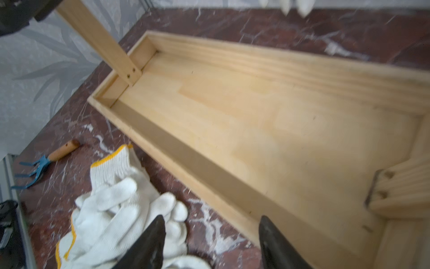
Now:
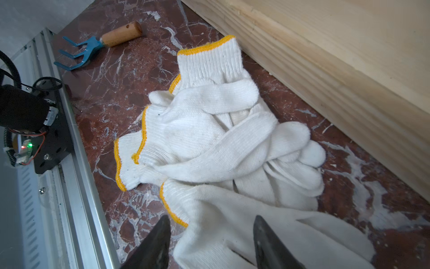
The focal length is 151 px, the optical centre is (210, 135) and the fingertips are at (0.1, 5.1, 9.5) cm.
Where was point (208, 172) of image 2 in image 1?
[102, 255]
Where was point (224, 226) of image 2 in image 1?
out of view
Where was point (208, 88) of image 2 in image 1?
[102, 192]
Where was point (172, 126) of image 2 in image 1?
[81, 227]
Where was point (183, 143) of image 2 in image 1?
[89, 237]
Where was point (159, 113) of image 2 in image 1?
[75, 218]
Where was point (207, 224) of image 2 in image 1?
out of view
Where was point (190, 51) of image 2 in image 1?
[99, 162]
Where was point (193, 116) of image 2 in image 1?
[91, 217]
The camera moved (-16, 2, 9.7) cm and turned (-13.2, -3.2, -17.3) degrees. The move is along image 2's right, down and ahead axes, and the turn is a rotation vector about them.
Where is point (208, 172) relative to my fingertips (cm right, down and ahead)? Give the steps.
In image 1: (102, 255)
Lens distortion: small
With the camera's turn undone = (102, 255) rotated by (13.2, 3.2, 17.3) degrees = (104, 174)
Disparity in x = 104 − 208 = -104 px
Pixels from centre = 104 − 210 = -106 px
Depth = (focal length × move right − pixels from centre × move ahead) ÷ disparity = (151 × (-16) − (-106) × 9.7) ÷ (-104) = (-2416 − (-1028.2)) ÷ (-104) = -1387.8 ÷ (-104) = 13.3 cm
Right of the camera ≈ -0.2 cm
Down from the camera ≈ 3.1 cm
Offset = (right, down, depth) − fingertips = (-0.2, 3.1, 13.3) − (0.1, 5.1, 9.5) = (-0.3, -2.0, 3.8) cm
Between the fingers? no
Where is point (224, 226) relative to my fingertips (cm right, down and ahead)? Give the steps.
In image 1: out of view, so can't triangulate
Depth by eye ≈ 13.3 cm
Right of the camera ≈ 1.2 cm
Down from the camera ≈ 7.4 cm
Offset = (right, down, depth) − fingertips = (1.2, 7.4, 13.3) − (0.1, 5.1, 9.5) = (1.1, 2.3, 3.8) cm
Between the fingers? no
